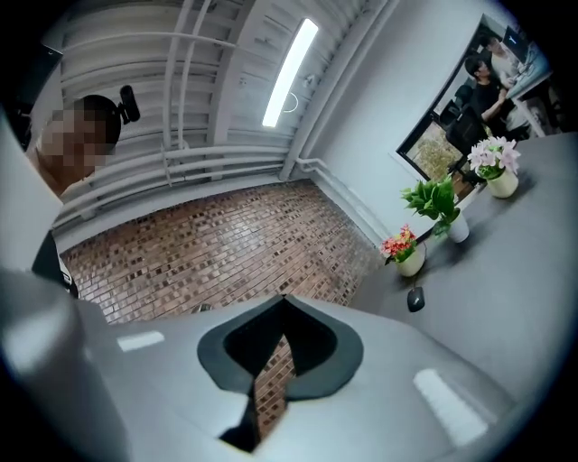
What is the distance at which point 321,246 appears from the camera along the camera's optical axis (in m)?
1.74

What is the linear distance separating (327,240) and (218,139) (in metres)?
1.89

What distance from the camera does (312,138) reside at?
1.94m

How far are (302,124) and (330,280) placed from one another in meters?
2.26

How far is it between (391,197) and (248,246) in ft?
7.35

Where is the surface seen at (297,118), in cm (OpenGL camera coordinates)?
(16.2, 195.0, -202.3)

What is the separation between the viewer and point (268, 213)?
1750 millimetres

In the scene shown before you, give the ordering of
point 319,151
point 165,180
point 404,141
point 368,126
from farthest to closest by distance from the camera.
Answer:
point 319,151, point 368,126, point 404,141, point 165,180

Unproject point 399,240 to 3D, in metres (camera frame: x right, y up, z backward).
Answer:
(0.440, -0.046, -0.453)

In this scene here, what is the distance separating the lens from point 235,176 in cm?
193.5

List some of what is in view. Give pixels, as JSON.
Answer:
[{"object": "mouse", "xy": [414, 299]}]

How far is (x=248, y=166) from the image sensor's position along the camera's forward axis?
191.7 centimetres

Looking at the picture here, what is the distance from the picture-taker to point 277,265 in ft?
4.46

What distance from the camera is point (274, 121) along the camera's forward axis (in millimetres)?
1257

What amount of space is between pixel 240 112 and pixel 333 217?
2.10 meters

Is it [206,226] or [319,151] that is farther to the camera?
[319,151]

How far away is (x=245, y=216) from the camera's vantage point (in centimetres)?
157.8
